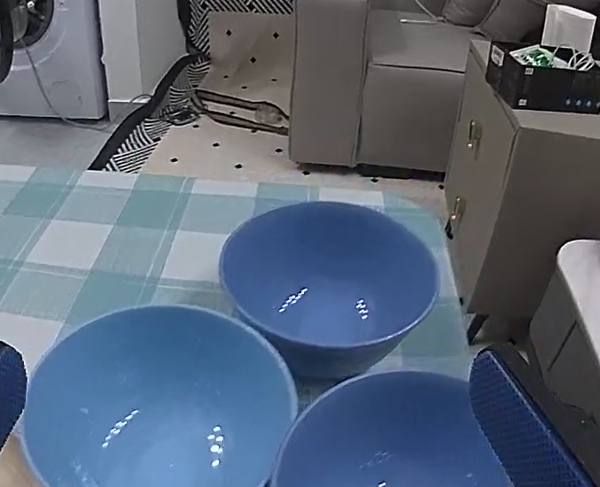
Work out how far pixel (344, 67) is from the camera's viewpoint. Give it in inches. A rough figure will do.
Answer:
About 52 in.
Which lies at the greater depth: pixel (27, 70) or pixel (546, 268)?
Answer:
Pixel (27, 70).
How far does the camera sit from pixel (548, 86) (inches)? A rough figure will do.
Answer:
About 30 in.
How far off is pixel (262, 451) from pixel (548, 86) (inches)? A rough figure will do.
Answer:
About 28 in.
How far away does pixel (348, 395) sit from the point where this was shot (inches)? A rough figure will do.
Answer:
About 13 in.
Does pixel (563, 456) lie farther from the camera than pixel (262, 451)? (yes/no)
Answer:
No.
